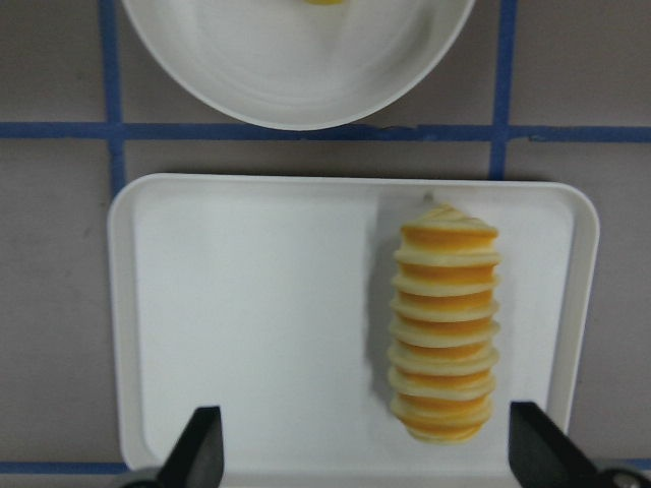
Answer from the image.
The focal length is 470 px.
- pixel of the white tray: 255,325
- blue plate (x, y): No blue plate in view.
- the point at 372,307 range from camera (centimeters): 31.8
